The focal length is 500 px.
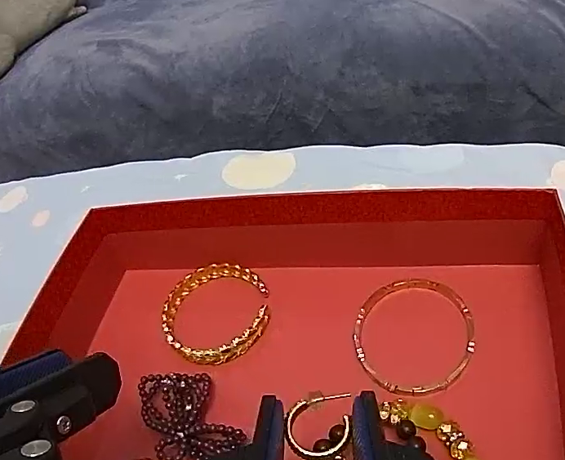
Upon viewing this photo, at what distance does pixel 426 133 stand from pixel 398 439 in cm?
62.1

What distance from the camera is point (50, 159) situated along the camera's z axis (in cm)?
89.5

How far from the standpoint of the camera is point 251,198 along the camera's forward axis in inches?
9.55

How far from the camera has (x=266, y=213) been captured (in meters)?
0.25

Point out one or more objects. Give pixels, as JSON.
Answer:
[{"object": "gold hoop earring", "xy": [312, 434]}, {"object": "open-ended gold chain bangle", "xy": [218, 323]}]

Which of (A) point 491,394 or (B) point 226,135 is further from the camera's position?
(B) point 226,135

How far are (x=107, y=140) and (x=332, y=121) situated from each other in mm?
394

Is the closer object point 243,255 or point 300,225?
point 300,225

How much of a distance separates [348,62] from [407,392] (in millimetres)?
595

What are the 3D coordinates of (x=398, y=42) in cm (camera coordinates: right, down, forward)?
(15.9, -27.1, 67.7)

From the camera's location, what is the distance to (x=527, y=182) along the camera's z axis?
28.0cm

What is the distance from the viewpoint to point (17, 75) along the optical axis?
908 millimetres

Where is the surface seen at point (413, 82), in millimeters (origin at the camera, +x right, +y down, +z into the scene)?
(183, -215, 689)

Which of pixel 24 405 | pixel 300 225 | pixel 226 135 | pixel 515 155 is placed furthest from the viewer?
pixel 226 135

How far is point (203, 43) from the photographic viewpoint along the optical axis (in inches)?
30.32

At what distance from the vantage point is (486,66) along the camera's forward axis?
65.1 centimetres

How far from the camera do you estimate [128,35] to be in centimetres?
86.3

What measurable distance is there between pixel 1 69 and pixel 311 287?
0.98 meters
